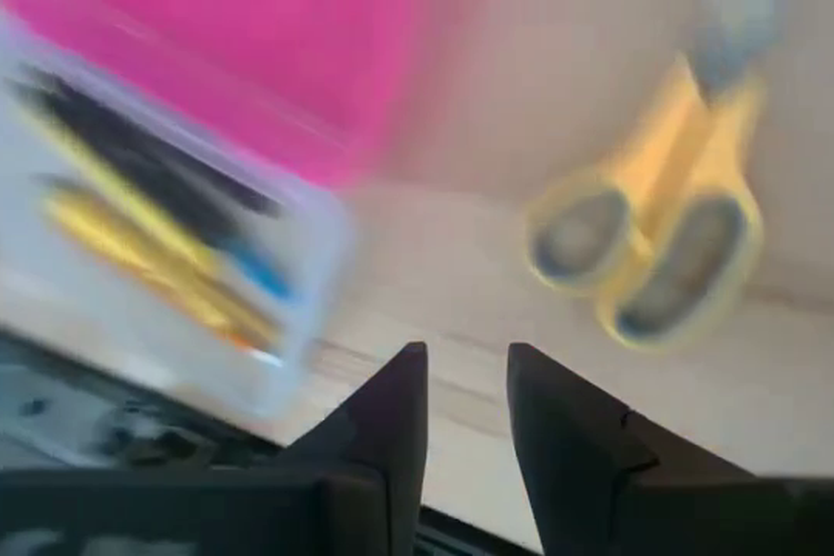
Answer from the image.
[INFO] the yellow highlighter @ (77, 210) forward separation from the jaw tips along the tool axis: 20.4 centimetres
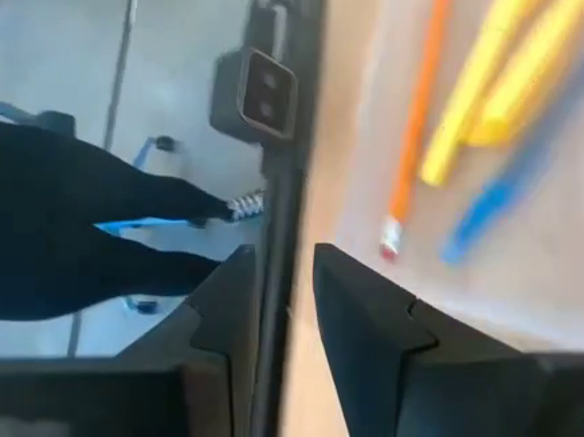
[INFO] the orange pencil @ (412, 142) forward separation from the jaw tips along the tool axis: 12.0 centimetres
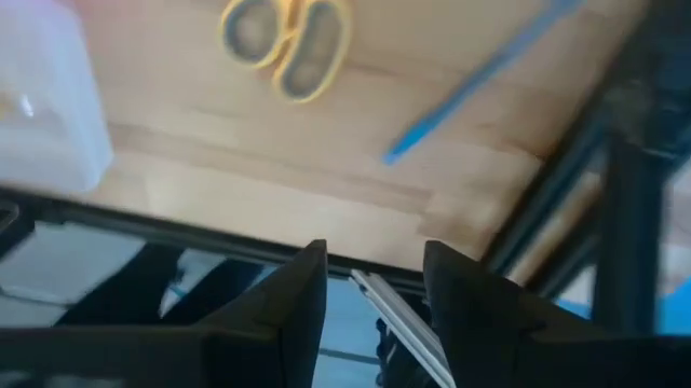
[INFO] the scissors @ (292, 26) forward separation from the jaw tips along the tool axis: 12.4 centimetres
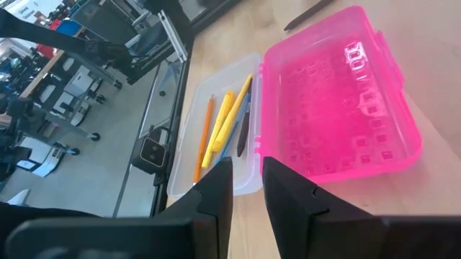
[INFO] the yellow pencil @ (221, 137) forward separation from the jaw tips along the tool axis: 20.8 centimetres
